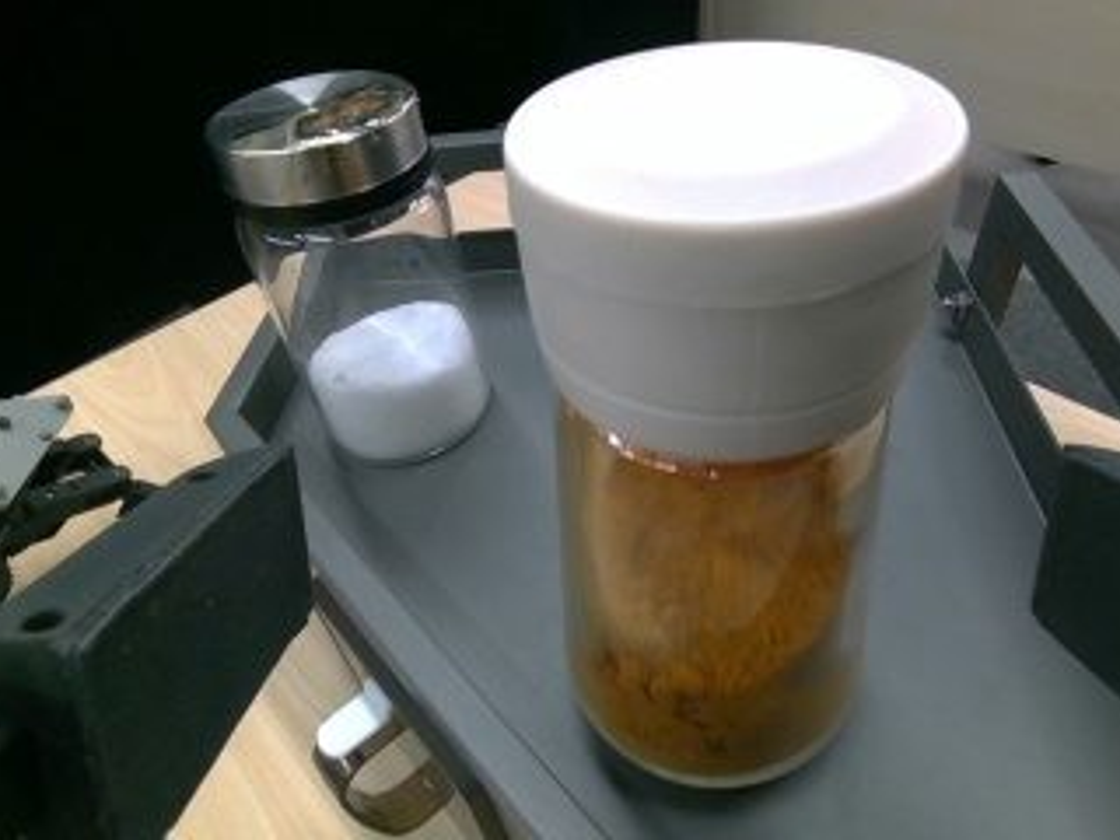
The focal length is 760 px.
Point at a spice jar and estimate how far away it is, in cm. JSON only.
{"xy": [320, 148], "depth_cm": 18.4}
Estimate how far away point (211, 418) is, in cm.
24.5
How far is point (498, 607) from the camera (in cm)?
21.1
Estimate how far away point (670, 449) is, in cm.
10.4
